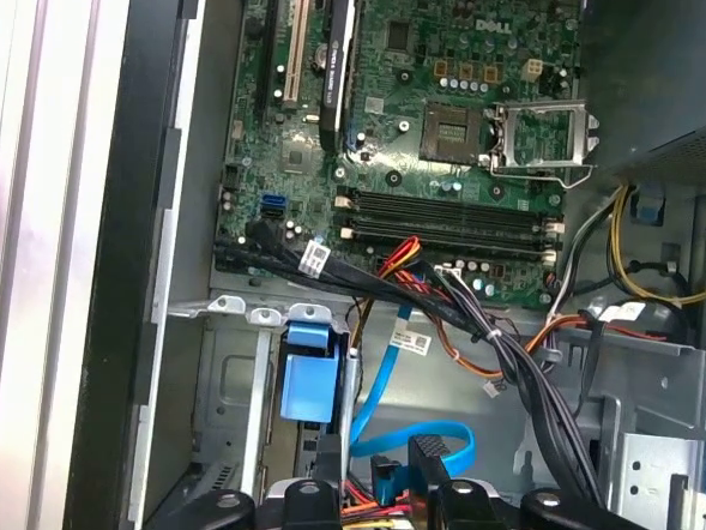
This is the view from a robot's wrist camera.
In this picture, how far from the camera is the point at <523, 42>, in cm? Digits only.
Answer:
35.1
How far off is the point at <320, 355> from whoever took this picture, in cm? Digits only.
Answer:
19.9
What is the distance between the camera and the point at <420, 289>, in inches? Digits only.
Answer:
11.3
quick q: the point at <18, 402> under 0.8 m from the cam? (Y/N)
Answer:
Y
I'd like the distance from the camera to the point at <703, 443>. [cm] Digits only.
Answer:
19.7
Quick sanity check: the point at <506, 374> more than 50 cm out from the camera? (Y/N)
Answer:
N
